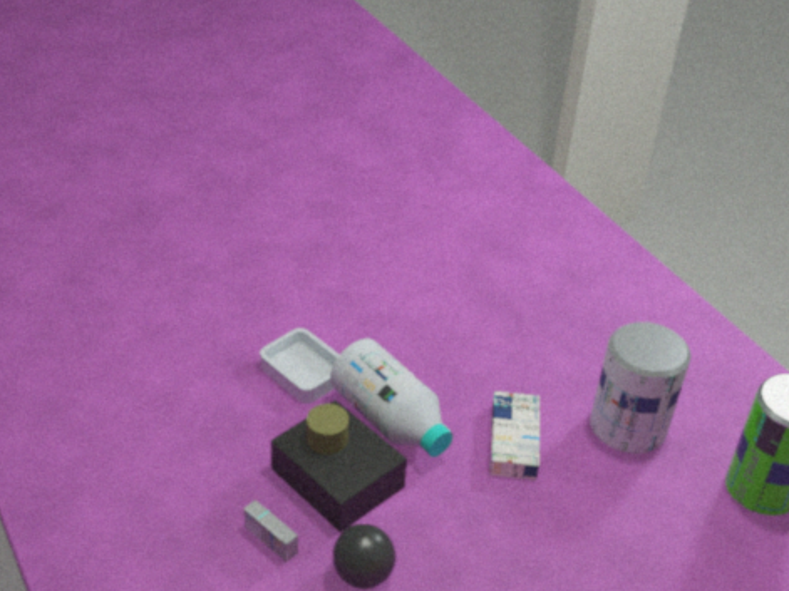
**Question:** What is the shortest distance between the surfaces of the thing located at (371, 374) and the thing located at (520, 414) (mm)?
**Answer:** 38

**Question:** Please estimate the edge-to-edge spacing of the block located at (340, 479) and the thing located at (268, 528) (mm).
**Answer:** 44

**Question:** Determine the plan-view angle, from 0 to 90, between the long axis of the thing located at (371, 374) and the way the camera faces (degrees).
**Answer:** 42

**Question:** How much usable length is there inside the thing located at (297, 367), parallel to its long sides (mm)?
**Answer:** 70

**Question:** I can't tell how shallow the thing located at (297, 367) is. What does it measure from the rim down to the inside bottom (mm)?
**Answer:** 16

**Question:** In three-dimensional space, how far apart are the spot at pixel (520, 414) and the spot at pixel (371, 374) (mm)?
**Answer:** 151

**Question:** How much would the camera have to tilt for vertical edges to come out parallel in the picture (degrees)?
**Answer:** 41

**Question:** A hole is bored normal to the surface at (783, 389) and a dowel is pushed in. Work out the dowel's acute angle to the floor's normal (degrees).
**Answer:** 0

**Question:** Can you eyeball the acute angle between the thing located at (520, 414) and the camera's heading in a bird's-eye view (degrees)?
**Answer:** 3

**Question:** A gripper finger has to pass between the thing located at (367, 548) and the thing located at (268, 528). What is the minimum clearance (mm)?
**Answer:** 34

